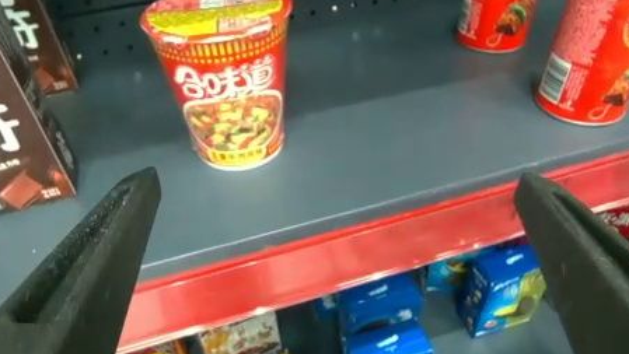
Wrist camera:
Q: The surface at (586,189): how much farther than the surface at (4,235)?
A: I'd say 5.1 centimetres.
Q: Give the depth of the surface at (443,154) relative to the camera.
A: I'd estimate 34.7 centimetres.
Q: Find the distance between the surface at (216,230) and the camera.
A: 29.3 centimetres from the camera.
